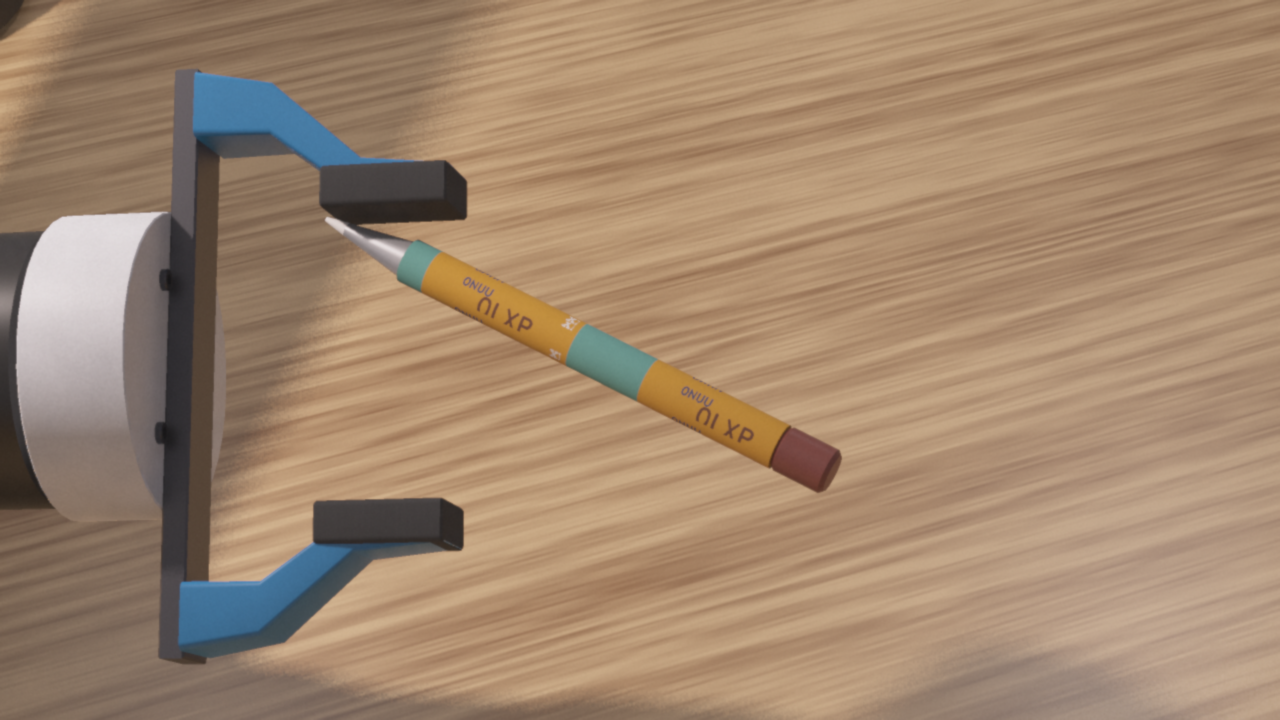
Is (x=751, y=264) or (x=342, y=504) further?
(x=751, y=264)

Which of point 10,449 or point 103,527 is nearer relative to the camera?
point 10,449

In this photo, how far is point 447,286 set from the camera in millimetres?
655

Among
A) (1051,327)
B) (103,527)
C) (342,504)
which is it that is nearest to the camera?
(342,504)

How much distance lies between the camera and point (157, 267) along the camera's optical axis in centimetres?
65.7

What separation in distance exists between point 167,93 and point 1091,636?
38.3cm

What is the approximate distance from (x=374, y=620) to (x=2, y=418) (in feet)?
0.542

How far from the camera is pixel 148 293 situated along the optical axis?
2.136ft

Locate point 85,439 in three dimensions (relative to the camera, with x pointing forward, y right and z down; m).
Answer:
(0.640, -0.118, 0.017)

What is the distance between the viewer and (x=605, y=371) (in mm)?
645

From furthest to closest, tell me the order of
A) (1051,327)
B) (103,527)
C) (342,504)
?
1. (1051,327)
2. (103,527)
3. (342,504)

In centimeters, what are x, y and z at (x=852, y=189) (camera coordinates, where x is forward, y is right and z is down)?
(94.4, 6.7, -5.3)

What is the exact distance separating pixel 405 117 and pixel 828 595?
26.8 cm

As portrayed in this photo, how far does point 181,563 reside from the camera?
2.137ft

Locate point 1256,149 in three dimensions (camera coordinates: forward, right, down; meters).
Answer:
(0.959, 0.197, -0.067)

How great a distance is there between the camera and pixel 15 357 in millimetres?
644

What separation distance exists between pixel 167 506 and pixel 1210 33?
1.604 ft

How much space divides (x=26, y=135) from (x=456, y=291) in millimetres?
362

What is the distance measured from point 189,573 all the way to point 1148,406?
0.316 meters

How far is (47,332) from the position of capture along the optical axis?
63.9cm

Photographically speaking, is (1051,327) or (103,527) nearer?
(103,527)

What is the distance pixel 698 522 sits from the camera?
0.815 metres

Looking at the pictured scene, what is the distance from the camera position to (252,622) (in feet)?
2.112
